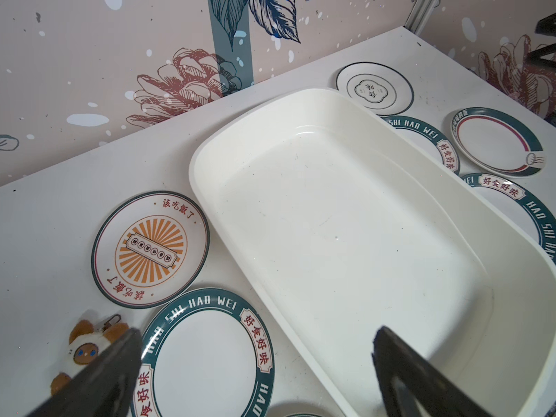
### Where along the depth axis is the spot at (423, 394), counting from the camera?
7.3 cm

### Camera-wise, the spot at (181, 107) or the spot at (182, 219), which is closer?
the spot at (182, 219)

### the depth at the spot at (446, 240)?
41.4 cm

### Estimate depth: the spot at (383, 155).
43.7 cm

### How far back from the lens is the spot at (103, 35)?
34.5 cm

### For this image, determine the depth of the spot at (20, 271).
33.0 cm

